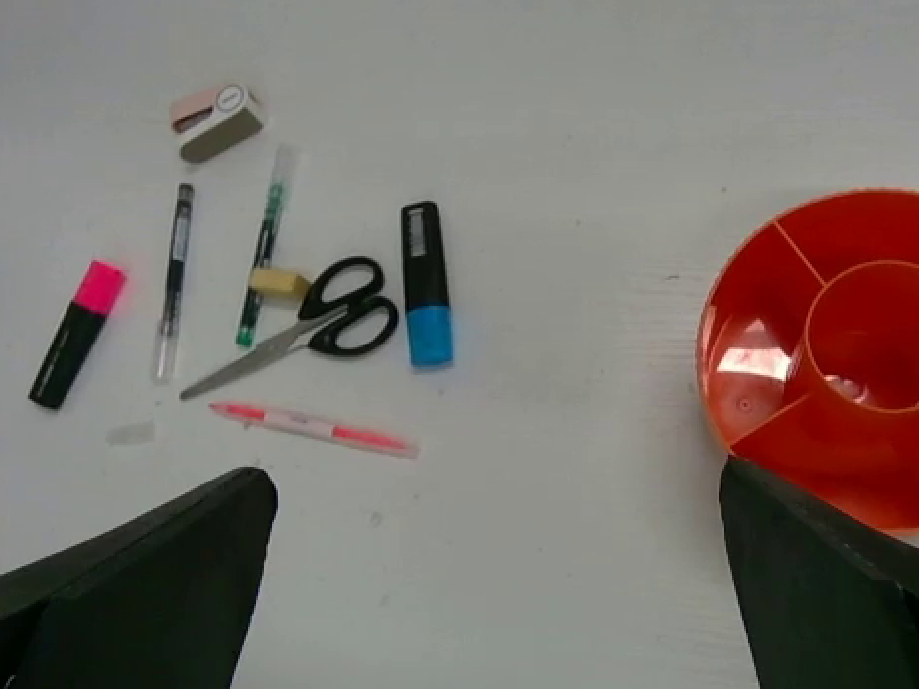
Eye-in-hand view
What is the lateral distance, with direction, from the gripper tips to the scissors? Answer: Laterally, the scissors lies away from the gripper tips by 11.1 cm to the left.
Tell me which way, left or right, the TCP should go for the tan eraser near 272,282. Answer: To center on the tan eraser near 272,282, the arm must translate left.
How far should you strafe to line up with the blue cap? Answer: Relative to the jaws, the side-to-side position of the blue cap is 4.9 cm to the left.
Tell me how much farther the gripper must advance to line up with the blue cap. Answer: In the gripper's forward direction, the gap from the tips to the blue cap measures 24.2 cm.
